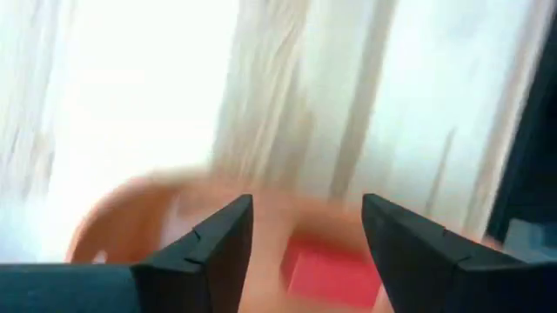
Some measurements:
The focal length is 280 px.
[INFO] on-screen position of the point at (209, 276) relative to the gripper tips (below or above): below
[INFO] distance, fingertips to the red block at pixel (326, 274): 0.09 m
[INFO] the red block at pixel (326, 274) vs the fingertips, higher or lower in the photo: lower
